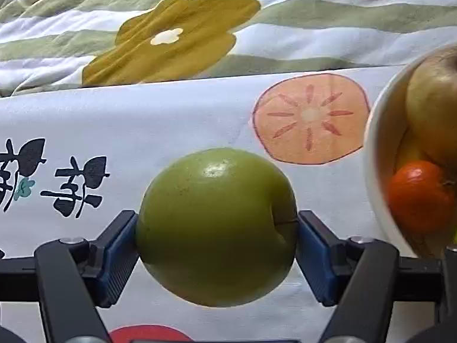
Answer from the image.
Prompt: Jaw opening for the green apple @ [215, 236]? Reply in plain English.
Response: A gripper closing on the green apple @ [215, 236] needs an opening of about 4.5 centimeters.

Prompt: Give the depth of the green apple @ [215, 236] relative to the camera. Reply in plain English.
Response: The estimated depth of the green apple @ [215, 236] from the camera is 11.3 centimeters.

